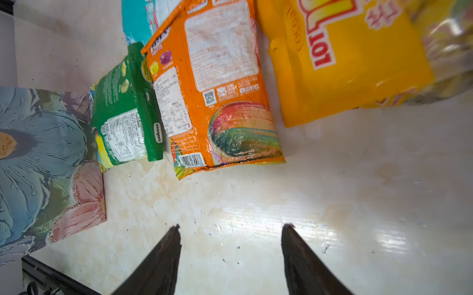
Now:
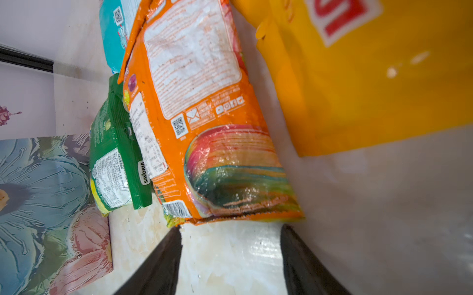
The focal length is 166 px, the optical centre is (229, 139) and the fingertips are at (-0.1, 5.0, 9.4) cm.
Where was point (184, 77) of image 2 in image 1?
[219, 64]
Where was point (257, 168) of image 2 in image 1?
[261, 130]
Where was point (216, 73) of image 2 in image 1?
[243, 65]
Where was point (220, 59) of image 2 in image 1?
[246, 57]
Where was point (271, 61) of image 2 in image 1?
[278, 65]
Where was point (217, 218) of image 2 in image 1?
[227, 164]
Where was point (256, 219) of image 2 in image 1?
[255, 162]
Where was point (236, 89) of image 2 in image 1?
[255, 78]
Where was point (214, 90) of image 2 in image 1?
[240, 76]
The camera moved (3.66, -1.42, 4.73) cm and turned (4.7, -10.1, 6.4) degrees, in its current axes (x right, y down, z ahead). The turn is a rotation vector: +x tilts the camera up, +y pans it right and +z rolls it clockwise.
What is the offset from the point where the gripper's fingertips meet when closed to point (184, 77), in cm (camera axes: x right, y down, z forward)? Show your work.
Same point in image 1: (219, 64)
Lens distortion: small
Without the rotation = (219, 64) rotated by (-4.7, 10.1, -6.4) degrees = (241, 80)
Shift in x = 241 − 184 = 57 px
Pixels from centre = 241 − 229 = 12 px
Depth = (focal length × move right − pixels from centre × move ahead) / shift = (166 × 3.66 − 12 × 4.73) / 57 = (607.56 − 56.76) / 57 = 550.8 / 57 = 9.7 cm
Right of the camera ≈ -2.6 cm
Down from the camera ≈ -3.4 cm
Offset = (right, down, depth) − fingertips = (-2.6, -3.4, 9.7) − (-0.1, 5.0, 9.4) = (-2.5, -8.4, 0.3) cm
Between the fingers? no
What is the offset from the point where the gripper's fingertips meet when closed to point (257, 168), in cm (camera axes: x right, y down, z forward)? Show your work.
Same point in image 1: (261, 130)
Lens distortion: small
Without the rotation = (261, 130) rotated by (-4.7, 10.1, -6.4) degrees = (292, 138)
Shift in x = 292 − 257 = 35 px
Pixels from centre = 292 − 229 = 63 px
Depth = (focal length × move right − pixels from centre × move ahead) / shift = (166 × 3.66 − 63 × 4.73) / 35 = (607.56 − 297.99) / 35 = 309.57 / 35 = 8.8 cm
Right of the camera = (x − centre x) × depth / focal length = (257 − 229) × 8.8 / 166 = 1.5 cm
Down from the camera = (y − centre y) × depth / focal length = (168 − 139) × 8.8 / 166 = 1.5 cm
Offset = (right, down, depth) − fingertips = (1.5, 1.5, 8.8) − (-0.1, 5.0, 9.4) = (1.6, -3.5, -0.6) cm
Between the fingers? no
